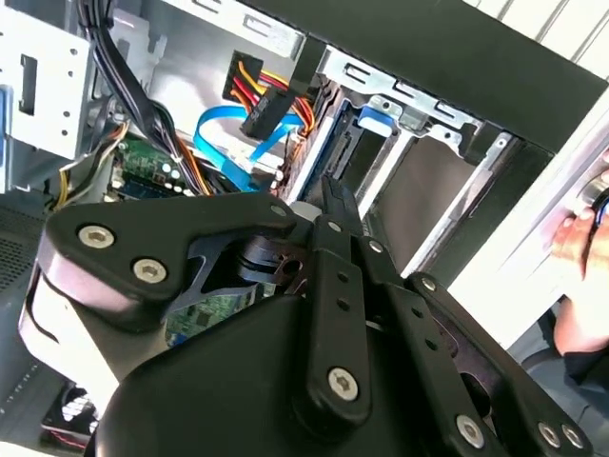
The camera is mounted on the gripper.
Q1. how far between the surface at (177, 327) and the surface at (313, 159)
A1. Around 0.334 meters, point to point.

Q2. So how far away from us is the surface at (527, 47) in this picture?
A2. Roughly 0.155 meters from the viewpoint.

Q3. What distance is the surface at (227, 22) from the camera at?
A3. The surface at (227, 22) sits about 0.156 meters away.

